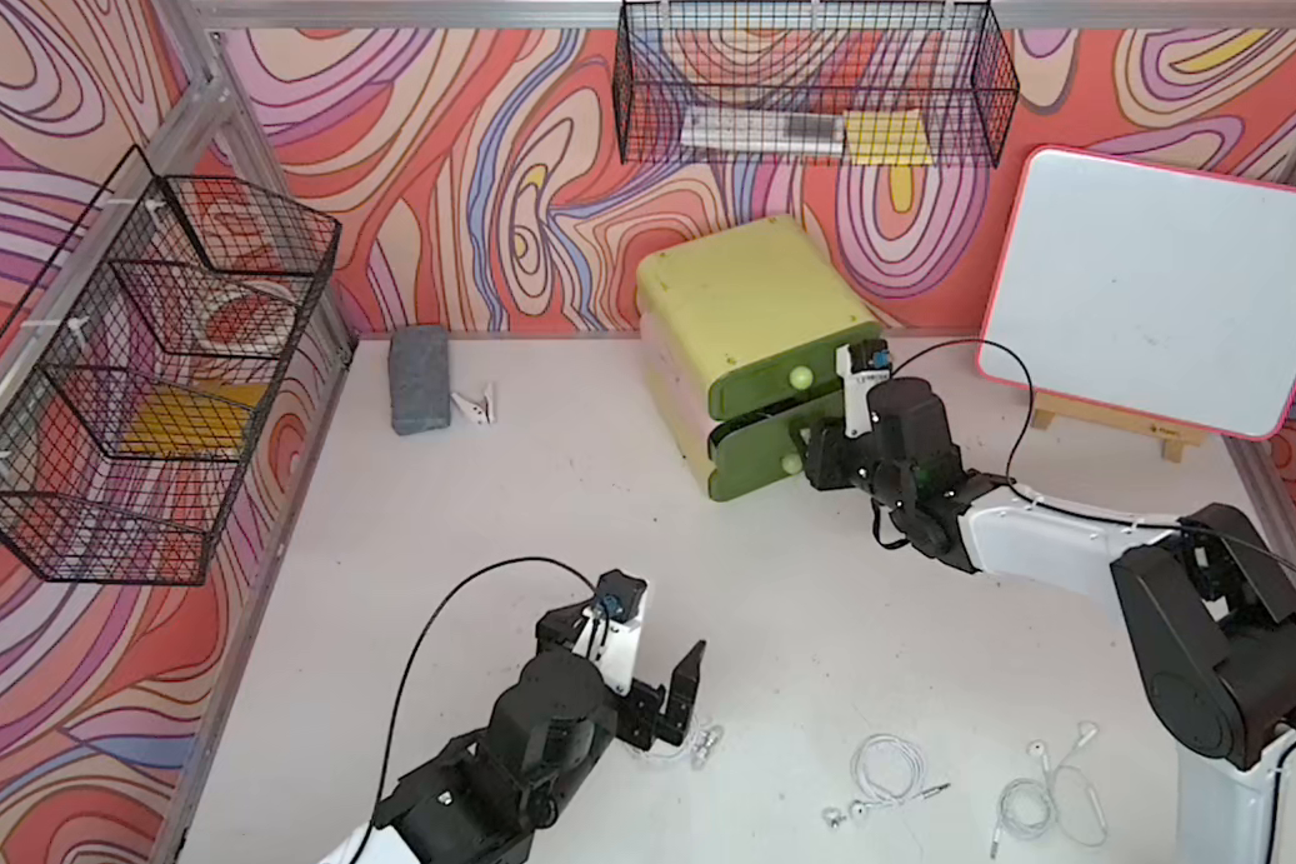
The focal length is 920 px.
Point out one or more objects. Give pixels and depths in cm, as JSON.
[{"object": "small white clip", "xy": [483, 410], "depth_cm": 111.6}, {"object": "pink framed whiteboard", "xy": [1194, 299], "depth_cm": 107.3}, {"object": "grey whiteboard eraser", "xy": [420, 385], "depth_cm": 113.7}]
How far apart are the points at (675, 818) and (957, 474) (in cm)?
40.8
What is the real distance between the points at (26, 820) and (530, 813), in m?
0.45
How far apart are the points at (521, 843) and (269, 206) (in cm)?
60.9
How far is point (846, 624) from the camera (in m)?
0.95
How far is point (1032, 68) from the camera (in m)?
0.98
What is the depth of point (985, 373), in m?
1.11
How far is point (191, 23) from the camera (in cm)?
89.4
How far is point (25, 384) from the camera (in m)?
0.67
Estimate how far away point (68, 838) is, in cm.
76.6
